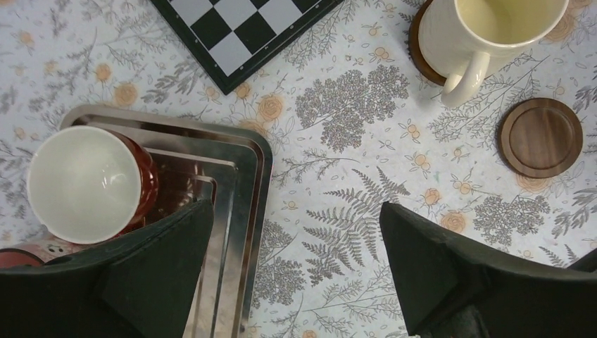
To land on the white mug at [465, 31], should the coaster at [540, 139] move up or down on screen?
up
Would 34 cm of travel straight ahead put the fingertips further forward than the white mug? Return a boolean.
true
Based on the image, should the gripper go left or right to retreat from the coaster at [540, 139]?
left
Which side should the white mug be moved toward, right or left in this photo, to come in line with the gripper?
left
